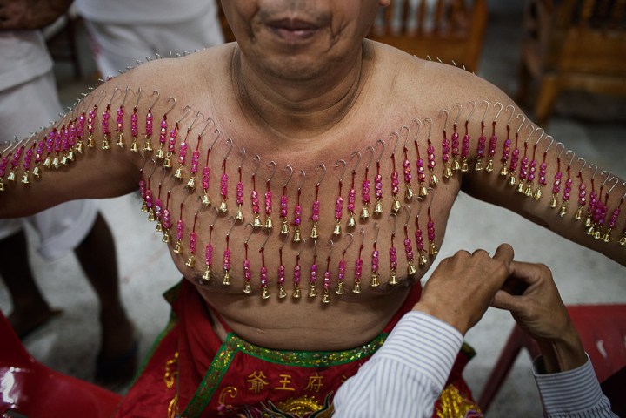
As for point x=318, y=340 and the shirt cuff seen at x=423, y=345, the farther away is point x=318, y=340.
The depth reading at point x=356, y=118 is 1.21 metres.
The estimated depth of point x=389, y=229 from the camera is 1.22 metres.
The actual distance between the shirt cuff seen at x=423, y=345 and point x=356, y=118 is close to 0.32 metres.
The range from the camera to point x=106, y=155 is 1.27 metres.
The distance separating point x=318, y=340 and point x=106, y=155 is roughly 0.39 metres.
